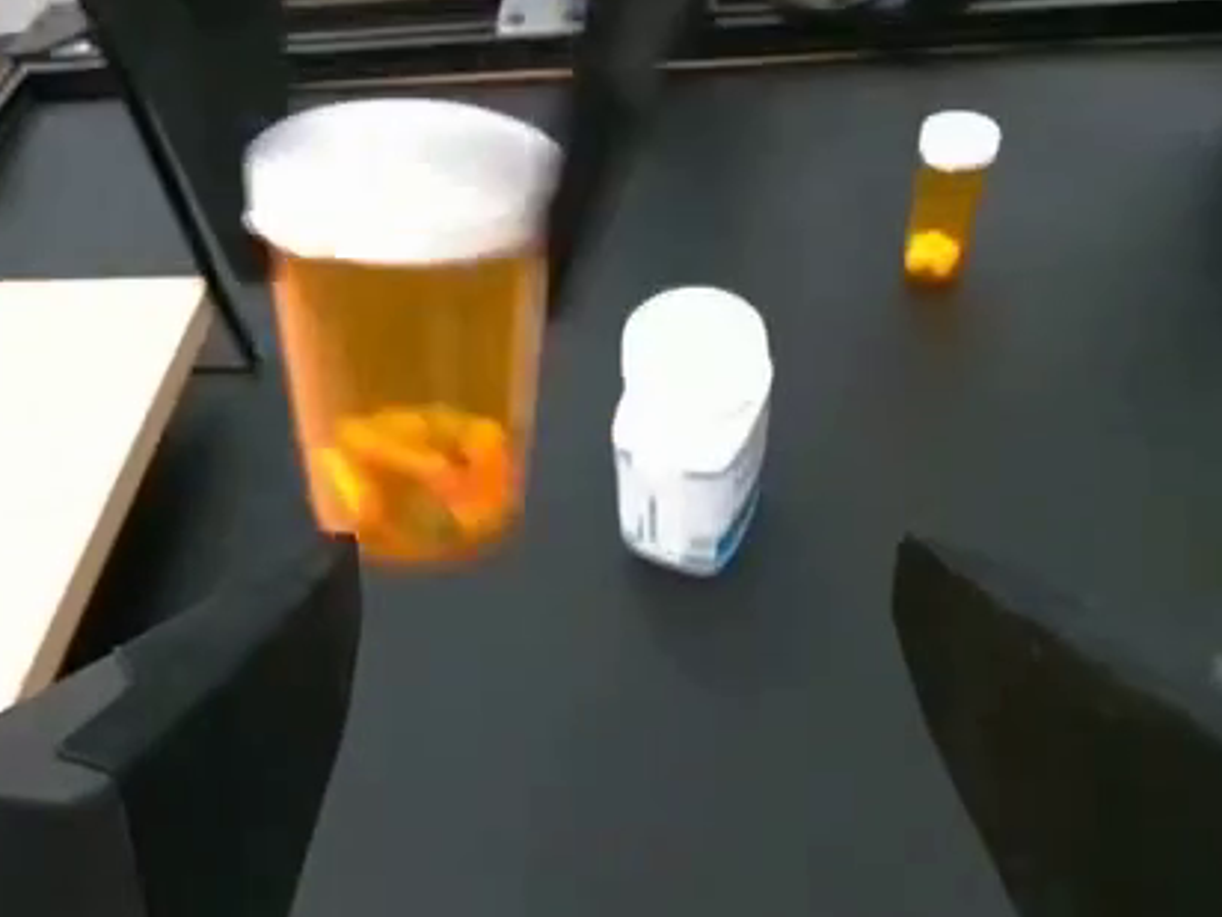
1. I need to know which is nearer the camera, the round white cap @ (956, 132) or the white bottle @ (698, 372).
the white bottle
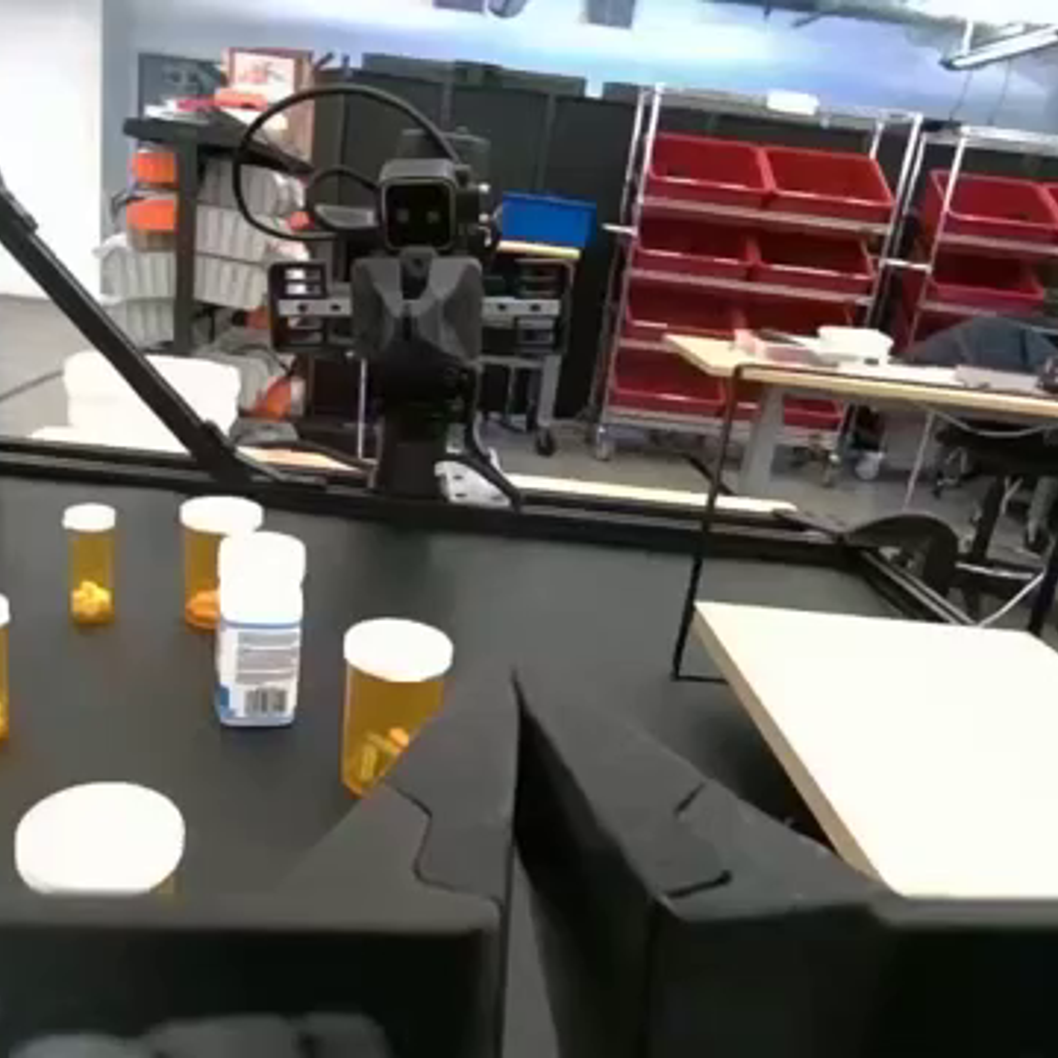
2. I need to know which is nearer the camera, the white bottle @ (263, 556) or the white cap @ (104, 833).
the white cap
